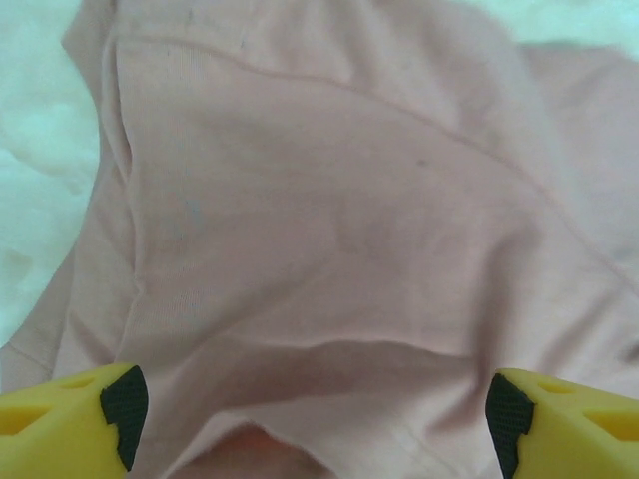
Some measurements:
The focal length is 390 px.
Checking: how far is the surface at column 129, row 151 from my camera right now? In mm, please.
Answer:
About 162 millimetres.
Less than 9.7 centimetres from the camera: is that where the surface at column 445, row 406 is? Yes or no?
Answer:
No.
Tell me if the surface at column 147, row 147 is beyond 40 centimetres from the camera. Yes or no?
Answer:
No.
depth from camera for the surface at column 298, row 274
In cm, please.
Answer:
About 16.3 centimetres.
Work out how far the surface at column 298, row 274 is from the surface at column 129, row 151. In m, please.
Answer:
About 0.087 metres.
